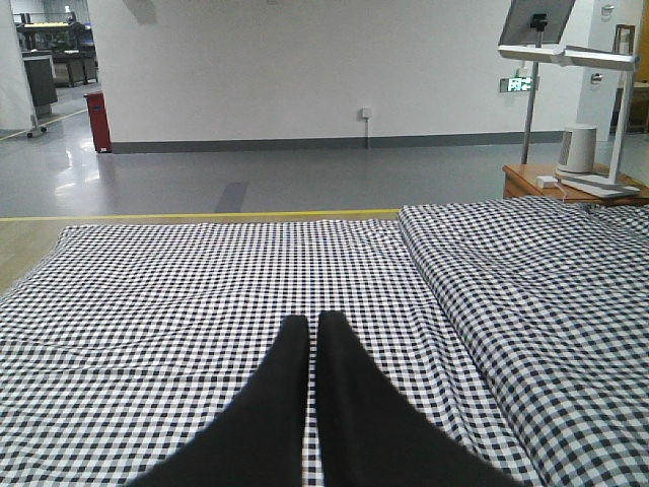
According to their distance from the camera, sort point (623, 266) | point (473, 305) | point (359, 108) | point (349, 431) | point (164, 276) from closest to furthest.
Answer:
point (349, 431)
point (473, 305)
point (623, 266)
point (164, 276)
point (359, 108)

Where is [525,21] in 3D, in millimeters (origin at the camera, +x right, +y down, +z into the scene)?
(905, -861, 2162)

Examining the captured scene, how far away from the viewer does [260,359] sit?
89.2cm

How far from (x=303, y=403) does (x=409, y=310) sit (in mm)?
982

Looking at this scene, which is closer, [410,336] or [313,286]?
[410,336]

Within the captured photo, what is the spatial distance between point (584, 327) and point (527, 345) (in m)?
0.116

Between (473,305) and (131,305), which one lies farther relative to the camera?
(131,305)

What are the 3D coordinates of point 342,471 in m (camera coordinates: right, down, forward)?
(0.004, 0.031, 0.063)

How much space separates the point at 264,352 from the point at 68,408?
1.048 ft

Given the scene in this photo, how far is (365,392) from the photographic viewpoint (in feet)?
0.270

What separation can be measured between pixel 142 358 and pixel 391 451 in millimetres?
913

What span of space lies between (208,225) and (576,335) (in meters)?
1.053

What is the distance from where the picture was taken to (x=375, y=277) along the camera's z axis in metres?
1.177

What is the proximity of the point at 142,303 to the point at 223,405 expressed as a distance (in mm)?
400

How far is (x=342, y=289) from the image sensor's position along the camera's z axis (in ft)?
3.692

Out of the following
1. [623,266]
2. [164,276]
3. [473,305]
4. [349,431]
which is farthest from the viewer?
[164,276]

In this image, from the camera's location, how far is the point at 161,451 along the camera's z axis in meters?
0.694

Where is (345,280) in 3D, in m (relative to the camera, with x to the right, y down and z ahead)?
(0.075, 0.133, 1.169)

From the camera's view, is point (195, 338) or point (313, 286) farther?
point (313, 286)

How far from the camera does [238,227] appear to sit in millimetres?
1515

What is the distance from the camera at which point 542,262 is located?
42.60 inches

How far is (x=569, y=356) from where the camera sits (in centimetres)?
76.2

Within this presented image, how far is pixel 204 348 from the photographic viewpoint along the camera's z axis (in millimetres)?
923
